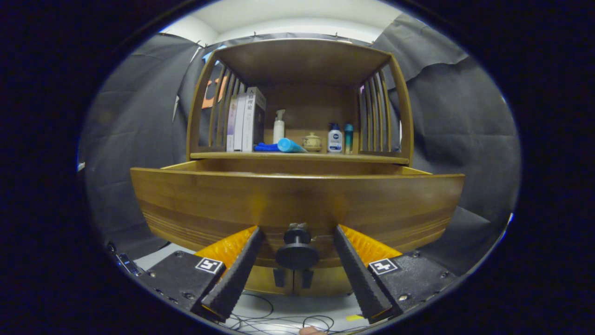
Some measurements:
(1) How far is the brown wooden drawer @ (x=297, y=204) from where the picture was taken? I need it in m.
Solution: 0.13
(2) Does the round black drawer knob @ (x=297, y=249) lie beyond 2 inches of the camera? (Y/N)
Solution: Y.
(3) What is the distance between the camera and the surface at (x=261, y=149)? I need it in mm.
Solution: 495
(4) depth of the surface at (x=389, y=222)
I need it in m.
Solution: 0.14
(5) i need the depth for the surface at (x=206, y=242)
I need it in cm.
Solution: 14
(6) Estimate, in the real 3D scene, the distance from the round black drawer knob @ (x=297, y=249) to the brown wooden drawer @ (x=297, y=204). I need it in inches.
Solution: 2
